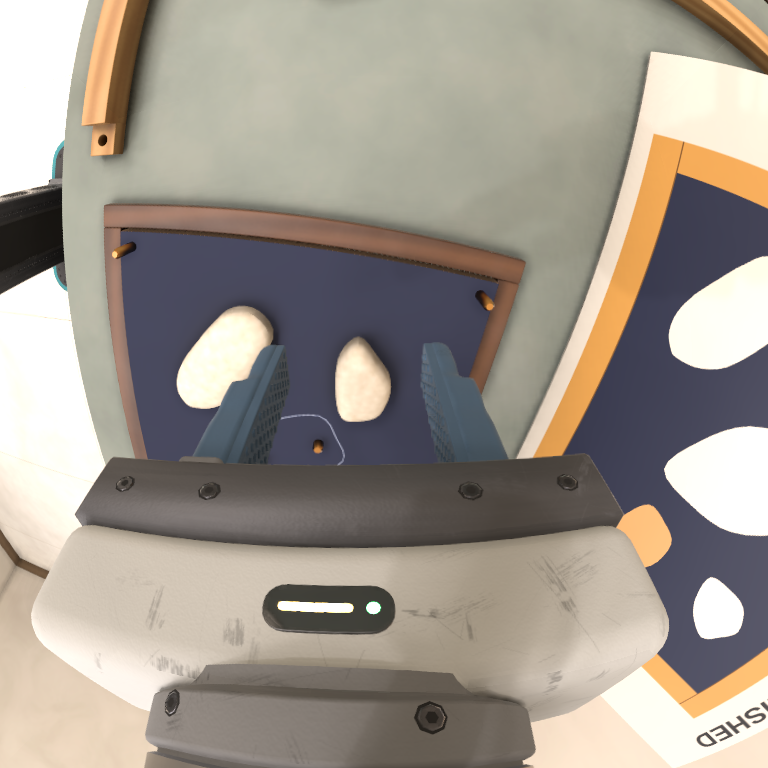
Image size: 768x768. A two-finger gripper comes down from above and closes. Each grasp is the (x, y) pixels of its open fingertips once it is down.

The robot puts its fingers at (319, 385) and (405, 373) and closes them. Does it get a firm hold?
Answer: Yes

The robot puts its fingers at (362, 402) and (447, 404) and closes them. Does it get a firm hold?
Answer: No

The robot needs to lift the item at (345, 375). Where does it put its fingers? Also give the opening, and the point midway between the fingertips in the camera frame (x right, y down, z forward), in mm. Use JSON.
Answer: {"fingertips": [[318, 378], [408, 376]], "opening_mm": 53, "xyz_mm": [-12, -4, 231]}

